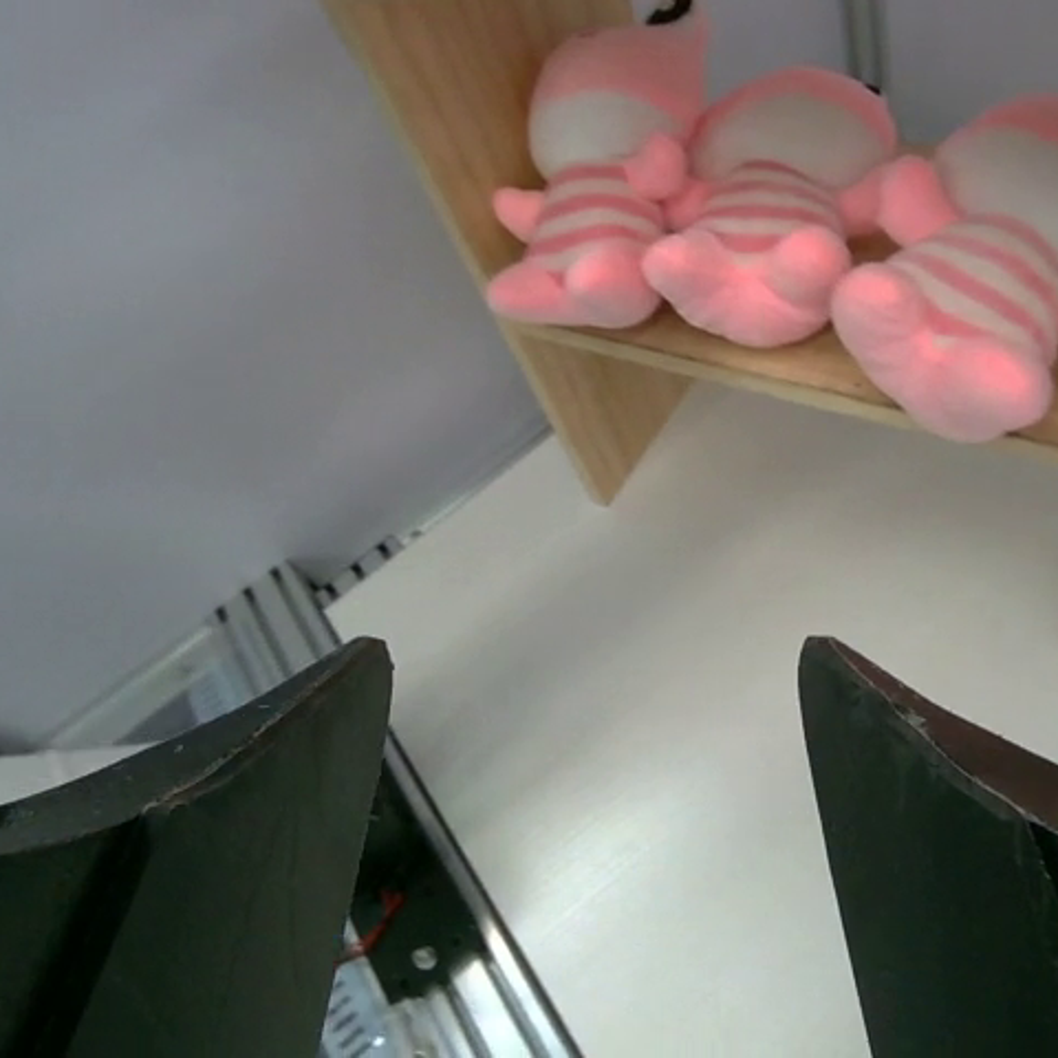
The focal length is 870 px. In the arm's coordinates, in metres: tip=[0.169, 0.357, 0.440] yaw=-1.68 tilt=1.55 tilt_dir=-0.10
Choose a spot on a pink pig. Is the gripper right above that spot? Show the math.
Pink pig: pixel (1039, 230)
Spot straight below the gripper: (834, 1034)
Error right in the picture: about 0.155 m
Error up in the picture: about 0.254 m
Picture right, in the arm's axes = (cos(yaw), sin(yaw)) = (cos(-1.68), sin(-1.68)) = (-0.109, -0.994)
Picture up, in the arm's axes = (-sin(yaw), cos(yaw)) = (0.994, -0.109)
Move = error right * picture right + error up * picture up = 0.155 * (-0.109, -0.994) + 0.254 * (0.994, -0.109) = (0.236, -0.182) m
New position = tip + move = (0.169, 0.357) + (0.236, -0.182) = (0.405, 0.175) m
Distance to move = sqrt(0.236^2 + (-0.182)^2) = 0.298 m
Lined up (within 0.02 m)? 0.298 >= 0.02, so no
